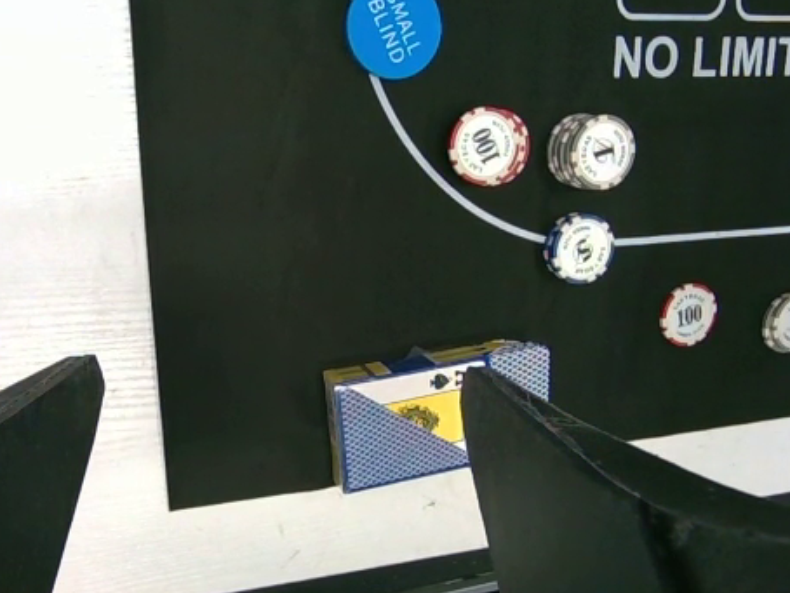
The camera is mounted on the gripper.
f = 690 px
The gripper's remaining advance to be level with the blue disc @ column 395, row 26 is 0.242 m.
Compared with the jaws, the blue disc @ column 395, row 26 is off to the right.
